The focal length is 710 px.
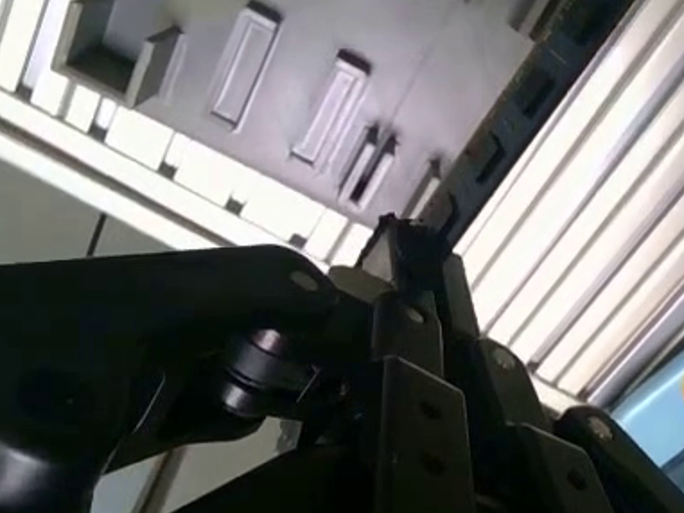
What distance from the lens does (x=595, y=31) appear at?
13.3 centimetres

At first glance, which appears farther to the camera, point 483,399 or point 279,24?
point 279,24

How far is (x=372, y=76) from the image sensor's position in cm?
34.8

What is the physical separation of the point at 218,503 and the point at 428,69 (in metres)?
0.300

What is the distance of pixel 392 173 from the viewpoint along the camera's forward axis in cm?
36.6

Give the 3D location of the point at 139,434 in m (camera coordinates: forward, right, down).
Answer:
(0.094, -0.027, 0.024)

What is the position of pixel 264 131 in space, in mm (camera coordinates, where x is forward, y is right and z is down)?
(364, -38, -62)

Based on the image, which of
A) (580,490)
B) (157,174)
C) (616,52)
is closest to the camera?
(580,490)

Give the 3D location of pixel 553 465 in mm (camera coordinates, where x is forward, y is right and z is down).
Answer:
(89, 27, 27)

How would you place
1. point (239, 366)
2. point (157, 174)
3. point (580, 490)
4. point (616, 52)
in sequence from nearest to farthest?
point (580, 490), point (239, 366), point (616, 52), point (157, 174)

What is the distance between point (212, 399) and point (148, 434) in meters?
0.013

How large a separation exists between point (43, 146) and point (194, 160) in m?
0.083

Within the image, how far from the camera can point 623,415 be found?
1.270ft

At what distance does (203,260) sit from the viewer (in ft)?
0.341

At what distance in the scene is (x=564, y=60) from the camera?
138 millimetres

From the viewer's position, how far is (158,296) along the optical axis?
0.093m

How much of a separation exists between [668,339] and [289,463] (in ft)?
1.228

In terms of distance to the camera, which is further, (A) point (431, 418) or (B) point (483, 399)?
(B) point (483, 399)

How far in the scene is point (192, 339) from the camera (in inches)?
3.68

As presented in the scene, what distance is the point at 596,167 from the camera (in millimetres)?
362

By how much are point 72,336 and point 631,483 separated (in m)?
0.080

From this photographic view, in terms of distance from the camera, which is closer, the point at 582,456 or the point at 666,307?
the point at 582,456

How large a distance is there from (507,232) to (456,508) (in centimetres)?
31.9
